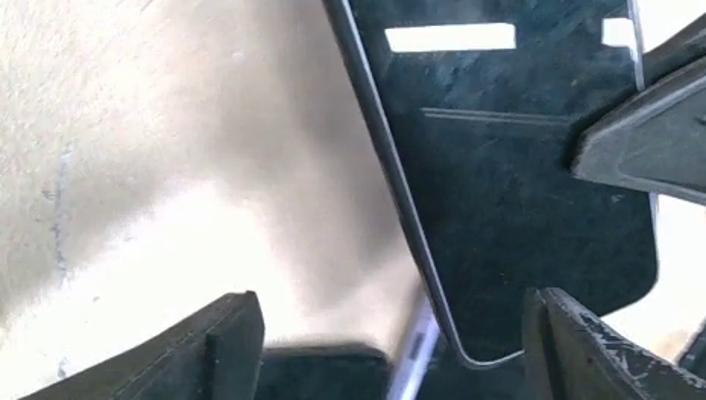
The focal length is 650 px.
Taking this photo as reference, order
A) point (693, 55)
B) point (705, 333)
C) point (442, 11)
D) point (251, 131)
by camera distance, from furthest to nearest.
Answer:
point (705, 333), point (251, 131), point (693, 55), point (442, 11)

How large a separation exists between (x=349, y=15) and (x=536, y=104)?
55mm

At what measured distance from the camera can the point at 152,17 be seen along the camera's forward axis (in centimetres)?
17.7

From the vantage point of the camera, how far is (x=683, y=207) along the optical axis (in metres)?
0.43

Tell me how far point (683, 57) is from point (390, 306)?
0.439 ft

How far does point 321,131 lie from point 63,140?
0.258 ft

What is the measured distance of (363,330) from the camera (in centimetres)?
23.9

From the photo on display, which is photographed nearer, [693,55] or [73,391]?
[73,391]

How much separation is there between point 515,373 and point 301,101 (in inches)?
6.31

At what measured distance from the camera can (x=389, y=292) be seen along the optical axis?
0.25 meters

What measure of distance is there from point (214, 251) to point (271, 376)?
43 mm

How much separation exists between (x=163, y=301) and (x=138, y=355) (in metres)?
0.08

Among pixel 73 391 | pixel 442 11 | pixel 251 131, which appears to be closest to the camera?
pixel 73 391

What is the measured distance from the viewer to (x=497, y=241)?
0.601 feet

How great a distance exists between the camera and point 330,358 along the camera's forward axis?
0.726 feet

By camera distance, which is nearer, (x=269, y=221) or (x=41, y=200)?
(x=41, y=200)

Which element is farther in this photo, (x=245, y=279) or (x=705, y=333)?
(x=705, y=333)

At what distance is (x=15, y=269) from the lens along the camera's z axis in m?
0.16

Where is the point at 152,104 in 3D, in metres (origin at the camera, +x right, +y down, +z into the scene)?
(-0.052, -0.025, 0.180)

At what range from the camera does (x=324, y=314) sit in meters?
0.23

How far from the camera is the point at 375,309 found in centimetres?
24.2

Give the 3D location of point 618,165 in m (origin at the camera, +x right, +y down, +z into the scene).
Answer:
(0.073, -0.010, 0.173)

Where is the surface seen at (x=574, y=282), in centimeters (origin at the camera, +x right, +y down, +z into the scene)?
(6.9, 2.5, 19.5)
